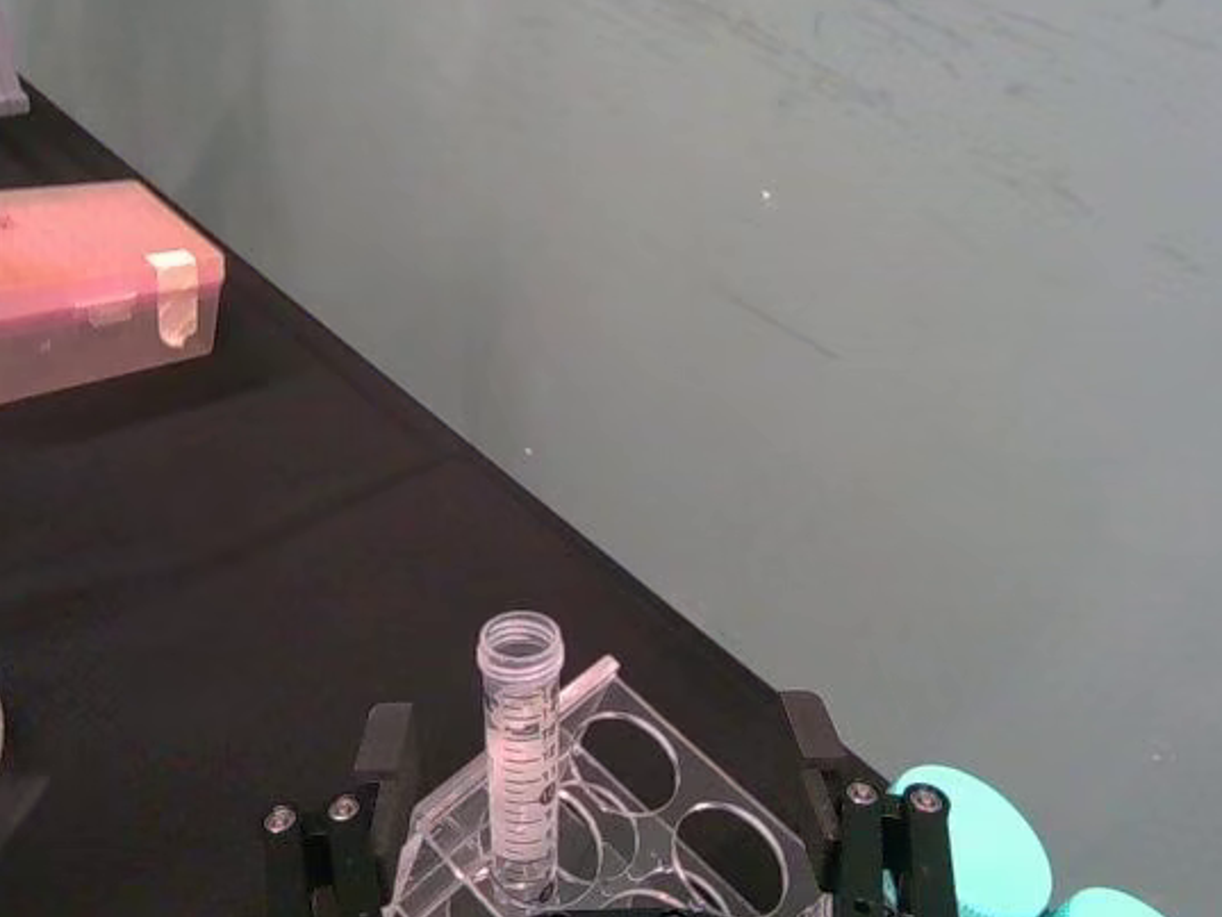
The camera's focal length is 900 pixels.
required jaw opening for the test tube seen at [517, 736] ... 1.7 cm
depth reading for the test tube seen at [517, 736] ... 19.4 cm
